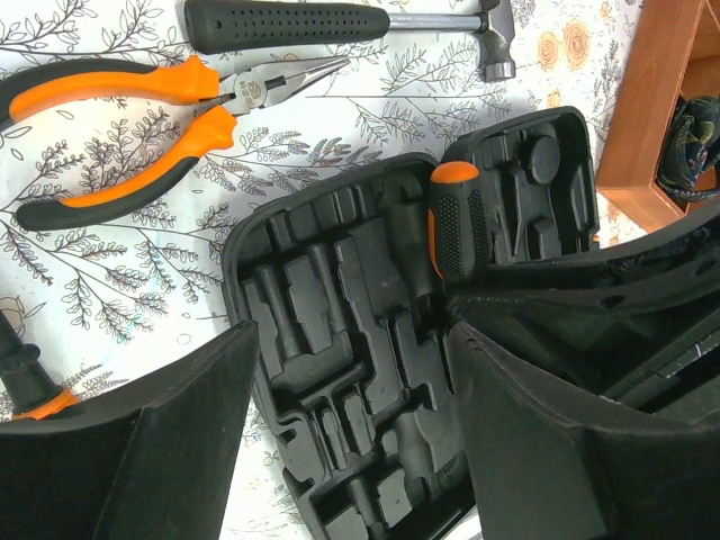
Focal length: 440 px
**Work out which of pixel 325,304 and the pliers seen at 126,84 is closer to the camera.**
Out of pixel 325,304 and the pliers seen at 126,84, closest to the camera is the pliers seen at 126,84.

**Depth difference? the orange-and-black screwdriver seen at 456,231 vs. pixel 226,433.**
Along the depth axis, the orange-and-black screwdriver seen at 456,231 lies beyond pixel 226,433 by 90 millimeters.

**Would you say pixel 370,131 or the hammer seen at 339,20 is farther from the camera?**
For pixel 370,131 versus the hammer seen at 339,20, the deeper object is pixel 370,131.

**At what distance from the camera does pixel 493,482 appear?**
The depth of pixel 493,482 is 101 millimeters.

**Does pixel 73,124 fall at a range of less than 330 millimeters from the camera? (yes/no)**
yes

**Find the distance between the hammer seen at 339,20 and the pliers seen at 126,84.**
A string stretched from the hammer seen at 339,20 to the pliers seen at 126,84 would measure 109 millimeters.

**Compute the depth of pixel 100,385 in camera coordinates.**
The range from the camera to pixel 100,385 is 195 millimeters.

